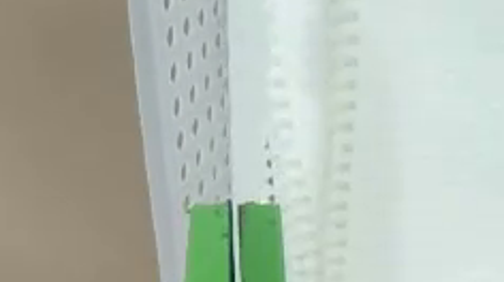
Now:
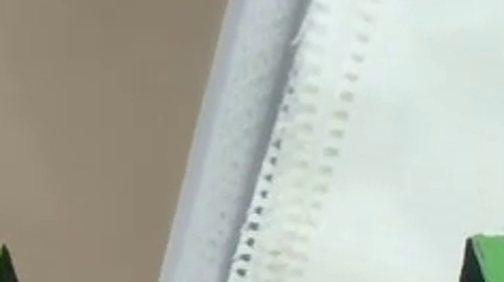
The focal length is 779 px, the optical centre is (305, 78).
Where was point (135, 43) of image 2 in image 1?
[99, 82]
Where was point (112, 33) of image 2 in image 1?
[74, 78]
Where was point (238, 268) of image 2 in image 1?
hidden
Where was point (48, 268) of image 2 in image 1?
out of view
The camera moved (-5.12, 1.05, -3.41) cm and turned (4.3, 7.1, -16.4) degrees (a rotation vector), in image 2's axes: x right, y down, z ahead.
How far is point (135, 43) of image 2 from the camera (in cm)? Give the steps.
Match in image 1: (99, 82)
Lens distortion: small
Corrected for the turn = (99, 82) rotated by (-4.3, -7.1, 16.4) degrees = (-8, 66)
Parallax in x = -8 - 135 = -143 px
Pixels from centre = -8 - 305 = -313 px
Depth = (focal length * move right - pixels from centre * move ahead) / parallax = (779 * (-5.12) - (-313) * (-3.41)) / (-143) = (-3988.48 - 1067.33) / (-143) = -5055.81 / (-143) = 35.4 cm
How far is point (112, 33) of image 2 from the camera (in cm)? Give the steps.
Match in image 1: (74, 78)
Lens distortion: too large to triangulate
Depth by eye ~ 35.1 cm
